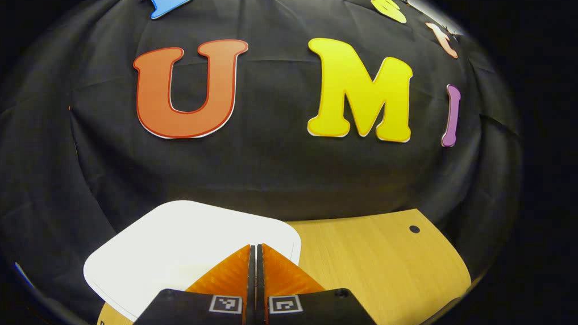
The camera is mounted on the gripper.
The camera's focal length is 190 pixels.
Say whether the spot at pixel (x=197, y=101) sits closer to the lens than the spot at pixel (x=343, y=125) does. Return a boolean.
true
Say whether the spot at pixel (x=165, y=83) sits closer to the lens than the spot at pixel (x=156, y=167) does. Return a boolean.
true
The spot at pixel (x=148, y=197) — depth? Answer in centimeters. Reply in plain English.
The camera is 42.1 cm from the spot at pixel (x=148, y=197).
